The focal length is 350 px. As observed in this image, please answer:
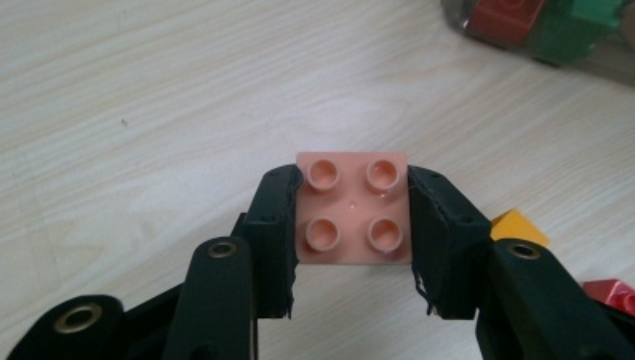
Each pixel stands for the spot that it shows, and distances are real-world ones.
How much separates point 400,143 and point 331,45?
78mm

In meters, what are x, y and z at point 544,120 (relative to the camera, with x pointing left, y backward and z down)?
(-0.128, -0.193, -0.033)

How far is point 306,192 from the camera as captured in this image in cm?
11.0

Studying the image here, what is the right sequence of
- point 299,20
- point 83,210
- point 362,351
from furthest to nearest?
point 299,20 > point 83,210 > point 362,351

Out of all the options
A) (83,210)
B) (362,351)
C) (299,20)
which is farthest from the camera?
(299,20)

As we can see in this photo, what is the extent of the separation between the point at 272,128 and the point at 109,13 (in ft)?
0.48

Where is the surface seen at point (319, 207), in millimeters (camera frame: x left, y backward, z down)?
(-1, -108, 8)

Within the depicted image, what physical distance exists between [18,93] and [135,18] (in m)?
0.09

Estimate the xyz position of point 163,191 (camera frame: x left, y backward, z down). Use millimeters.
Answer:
(83, -189, 6)

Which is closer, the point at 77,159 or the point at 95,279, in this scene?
the point at 95,279

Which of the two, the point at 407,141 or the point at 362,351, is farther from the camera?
the point at 407,141

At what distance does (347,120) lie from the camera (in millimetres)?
198

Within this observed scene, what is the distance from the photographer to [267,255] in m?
0.08

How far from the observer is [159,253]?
177 millimetres

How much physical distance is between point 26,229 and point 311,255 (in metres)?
0.17

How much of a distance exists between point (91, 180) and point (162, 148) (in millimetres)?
42

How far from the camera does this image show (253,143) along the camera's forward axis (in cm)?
19.6

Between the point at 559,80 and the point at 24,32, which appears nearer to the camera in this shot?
the point at 559,80

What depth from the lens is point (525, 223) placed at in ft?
0.46

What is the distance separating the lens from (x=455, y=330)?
0.16 m

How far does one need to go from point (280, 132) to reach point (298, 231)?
0.342ft

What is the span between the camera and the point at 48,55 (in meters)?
0.22

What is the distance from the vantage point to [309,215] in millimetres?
107
